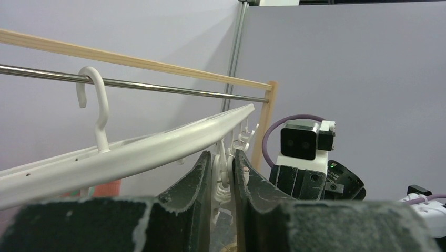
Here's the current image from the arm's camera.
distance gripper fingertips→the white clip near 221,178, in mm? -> The fingertips are 17 millimeters from the white clip near 221,178.
